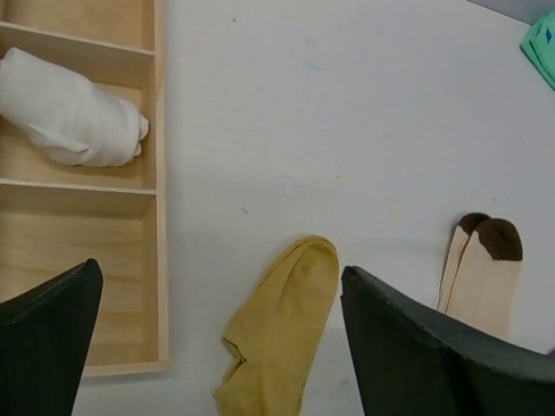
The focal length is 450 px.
The white roll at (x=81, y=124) is the goal; which way does the beige sock at (x=467, y=224) move relative to the camera: farther or closer?

closer

If only the gripper can move, must it move right to line up with the white roll? Write 1 for yes and 0 for no.

0

Would a straight-line move of 0.09 meters from the gripper's fingertips be too short to reach the mustard sock at (x=273, y=334)? Write 1 for yes and 0 for no.

1

So in this frame, is the beige sock at (x=467, y=224) off to the right or the left of the gripper?

right

To land on the white roll, should the beige sock at (x=467, y=224) move up or down on screen?

up

